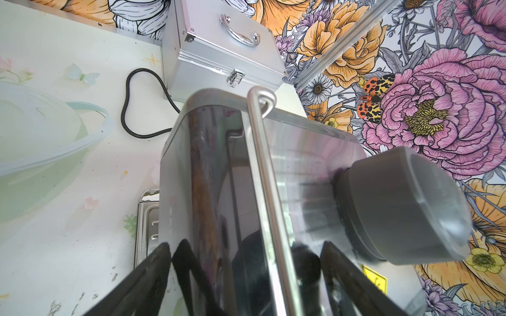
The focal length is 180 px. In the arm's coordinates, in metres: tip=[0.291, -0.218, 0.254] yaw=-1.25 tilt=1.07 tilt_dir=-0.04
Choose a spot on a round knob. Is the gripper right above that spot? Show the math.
Round knob: at (406, 214)
Spot straight below the gripper: (247, 253)
Error right in the image ≈ 0.088 m
Error up in the image ≈ 0.019 m
Image right, in the arm's axes = (cos(yaw), sin(yaw)) = (cos(-1.25), sin(-1.25)) = (0.315, -0.949)
Image up, in the arm's axes = (-sin(yaw), cos(yaw)) = (0.949, 0.315)
Move = error right * image right + error up * image up = 0.088 * (0.315, -0.949) + 0.019 * (0.949, 0.315) = (0.046, -0.078) m
New position = tip + move = (0.291, -0.218) + (0.046, -0.078) = (0.337, -0.296) m
Length of the move = sqrt(0.046^2 + (-0.078)^2) = 0.091 m
Lined up (within 0.02 m)? 0.091 >= 0.02, so no
